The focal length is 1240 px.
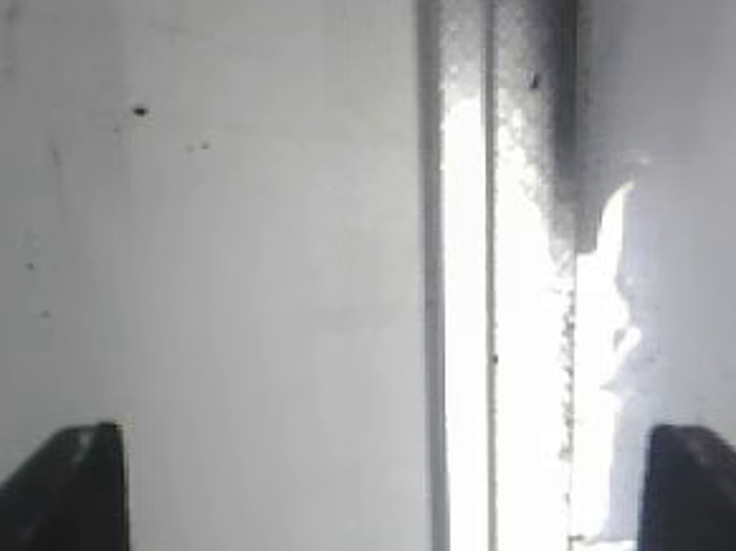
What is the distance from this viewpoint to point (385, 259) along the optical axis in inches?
6.31

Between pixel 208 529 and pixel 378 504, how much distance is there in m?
0.03

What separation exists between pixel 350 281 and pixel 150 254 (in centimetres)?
2.6

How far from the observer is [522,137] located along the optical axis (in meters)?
0.15

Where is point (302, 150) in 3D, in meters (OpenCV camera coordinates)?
(-0.008, -0.016, 0.153)

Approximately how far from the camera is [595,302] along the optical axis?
16.0 cm

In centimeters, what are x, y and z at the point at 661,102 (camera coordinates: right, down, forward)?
(3.5, -2.1, 14.7)

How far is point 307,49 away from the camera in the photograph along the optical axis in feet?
0.48

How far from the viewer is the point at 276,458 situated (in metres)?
0.17

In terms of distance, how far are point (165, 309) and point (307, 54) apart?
40 mm

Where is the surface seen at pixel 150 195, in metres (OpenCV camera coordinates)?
(-0.028, -0.010, 0.156)

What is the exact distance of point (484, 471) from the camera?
0.17 meters

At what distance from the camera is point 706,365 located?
0.16 metres

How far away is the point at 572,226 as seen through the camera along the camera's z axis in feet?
0.51

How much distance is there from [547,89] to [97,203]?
5.8cm

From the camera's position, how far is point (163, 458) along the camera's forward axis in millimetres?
176

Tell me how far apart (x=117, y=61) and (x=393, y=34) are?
33 mm

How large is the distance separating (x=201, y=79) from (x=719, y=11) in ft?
0.20
